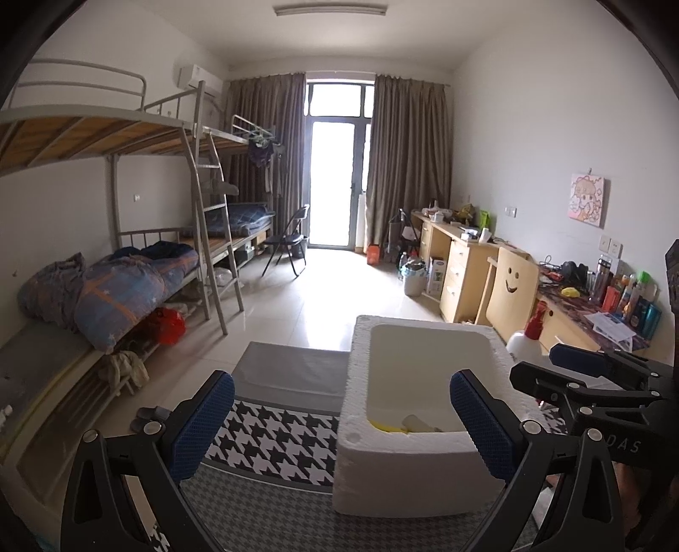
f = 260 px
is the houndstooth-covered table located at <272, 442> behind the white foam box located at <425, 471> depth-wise yes
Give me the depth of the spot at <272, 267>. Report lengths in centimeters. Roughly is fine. 306
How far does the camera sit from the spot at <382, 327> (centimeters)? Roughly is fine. 28
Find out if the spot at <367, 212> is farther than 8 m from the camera no
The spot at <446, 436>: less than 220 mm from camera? yes
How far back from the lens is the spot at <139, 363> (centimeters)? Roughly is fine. 113
